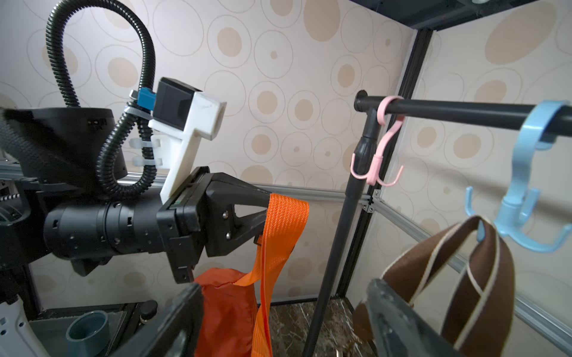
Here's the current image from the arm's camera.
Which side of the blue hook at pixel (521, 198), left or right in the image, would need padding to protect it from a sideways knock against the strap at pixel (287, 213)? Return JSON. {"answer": "left"}
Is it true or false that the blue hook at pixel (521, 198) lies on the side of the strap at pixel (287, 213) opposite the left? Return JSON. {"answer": "true"}
